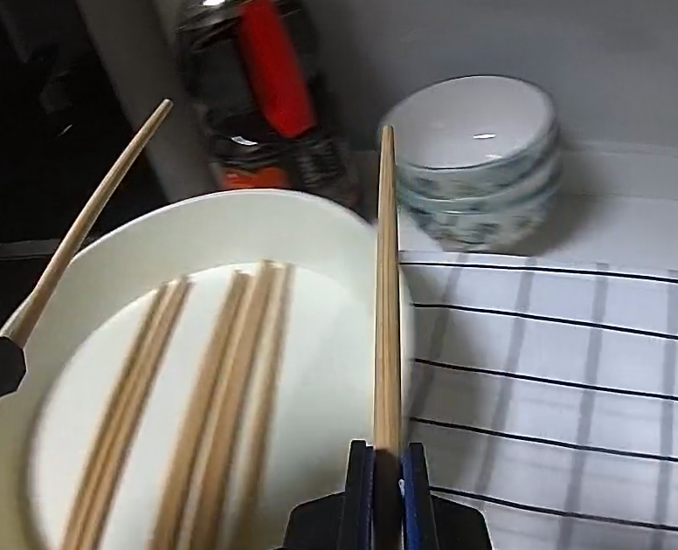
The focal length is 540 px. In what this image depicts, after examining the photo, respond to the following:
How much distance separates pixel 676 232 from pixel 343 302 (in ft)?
0.842

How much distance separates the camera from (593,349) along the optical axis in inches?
11.21

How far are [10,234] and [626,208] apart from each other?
669 mm

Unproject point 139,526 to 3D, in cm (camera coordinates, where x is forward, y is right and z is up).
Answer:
(25.3, -11.1, -13.2)

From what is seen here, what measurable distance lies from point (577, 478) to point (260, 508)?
0.530 ft

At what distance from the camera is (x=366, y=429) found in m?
0.267

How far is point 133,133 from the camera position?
0.419 meters

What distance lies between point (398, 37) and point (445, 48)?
0.036 m

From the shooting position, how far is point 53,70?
39.0 cm

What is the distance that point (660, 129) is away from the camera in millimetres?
351

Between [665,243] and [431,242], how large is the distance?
0.178m

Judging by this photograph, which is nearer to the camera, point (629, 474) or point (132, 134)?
point (629, 474)

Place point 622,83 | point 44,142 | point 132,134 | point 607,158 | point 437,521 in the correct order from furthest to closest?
point 44,142 → point 132,134 → point 607,158 → point 622,83 → point 437,521

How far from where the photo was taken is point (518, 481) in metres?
0.247

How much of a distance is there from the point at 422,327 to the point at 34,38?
393mm

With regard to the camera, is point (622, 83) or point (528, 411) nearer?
point (528, 411)

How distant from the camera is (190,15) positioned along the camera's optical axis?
0.324 metres

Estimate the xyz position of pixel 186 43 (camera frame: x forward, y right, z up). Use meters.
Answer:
(0.330, -0.104, 0.158)

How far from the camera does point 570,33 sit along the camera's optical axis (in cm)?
33.2

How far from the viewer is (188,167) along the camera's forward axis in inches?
19.24

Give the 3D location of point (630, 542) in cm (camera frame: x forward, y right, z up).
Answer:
(20.5, 13.8, -12.5)

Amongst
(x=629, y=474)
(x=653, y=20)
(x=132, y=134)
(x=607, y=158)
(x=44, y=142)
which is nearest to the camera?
(x=629, y=474)

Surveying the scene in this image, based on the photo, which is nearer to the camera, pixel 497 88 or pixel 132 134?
pixel 497 88
